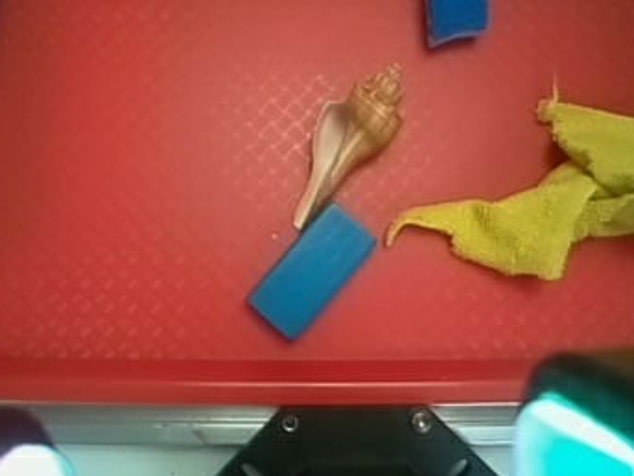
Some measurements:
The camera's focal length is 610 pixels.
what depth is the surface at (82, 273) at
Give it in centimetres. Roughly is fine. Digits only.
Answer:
30
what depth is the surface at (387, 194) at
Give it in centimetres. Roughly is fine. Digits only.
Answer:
31
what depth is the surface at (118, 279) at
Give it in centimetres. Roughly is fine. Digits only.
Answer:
30
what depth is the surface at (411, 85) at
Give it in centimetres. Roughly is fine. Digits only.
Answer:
31
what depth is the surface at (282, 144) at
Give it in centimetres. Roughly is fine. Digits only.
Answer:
31
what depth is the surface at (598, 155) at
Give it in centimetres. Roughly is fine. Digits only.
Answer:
30
